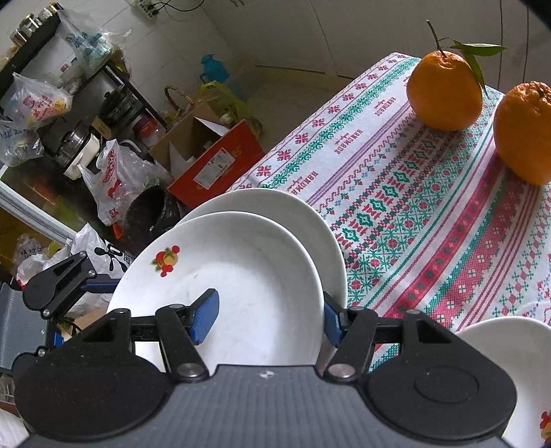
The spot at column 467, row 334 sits 4.1 inches from the camera.
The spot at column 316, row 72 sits 43.5 inches from the camera.
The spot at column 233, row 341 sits 6.0 inches from the camera.
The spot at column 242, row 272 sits 6.5 inches from the camera.
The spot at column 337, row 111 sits 10.3 inches from the camera.
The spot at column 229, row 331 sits 6.2 inches from the camera.
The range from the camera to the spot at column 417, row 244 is 6.7 inches.
